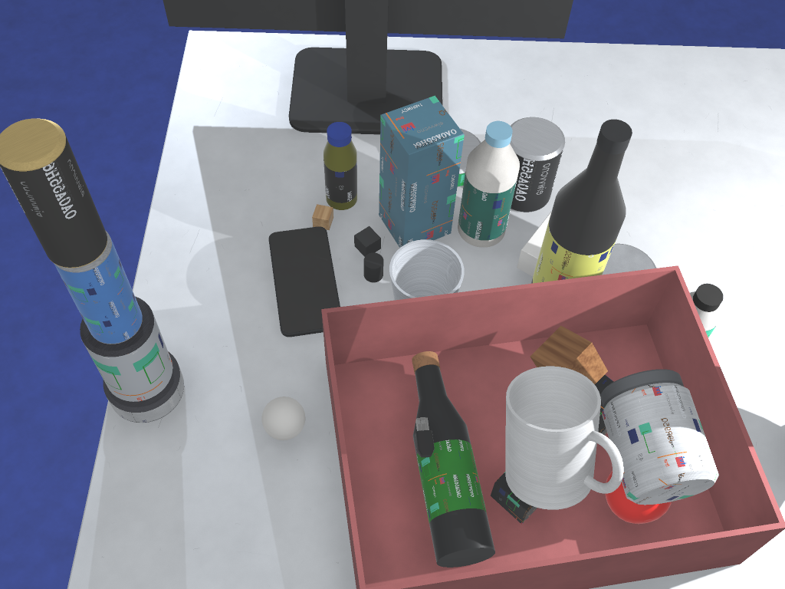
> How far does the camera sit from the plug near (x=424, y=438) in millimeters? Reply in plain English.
From where the picture was taken, the plug near (x=424, y=438) is about 892 mm away.
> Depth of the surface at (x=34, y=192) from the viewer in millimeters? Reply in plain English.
The camera is separated from the surface at (x=34, y=192) by 658 mm.
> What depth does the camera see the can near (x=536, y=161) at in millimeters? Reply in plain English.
Measured from the camera, the can near (x=536, y=161) is 1063 mm away.
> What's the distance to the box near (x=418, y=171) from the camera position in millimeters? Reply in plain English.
Looking through the camera, the box near (x=418, y=171) is about 987 mm away.
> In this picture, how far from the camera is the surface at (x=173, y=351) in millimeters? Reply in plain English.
The surface at (x=173, y=351) appears at a camera distance of 1022 mm.
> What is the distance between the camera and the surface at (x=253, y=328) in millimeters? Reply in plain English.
By my estimate, the surface at (x=253, y=328) is 1043 mm from the camera.
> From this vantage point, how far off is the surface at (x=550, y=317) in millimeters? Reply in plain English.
The surface at (x=550, y=317) has a depth from the camera of 1002 mm.
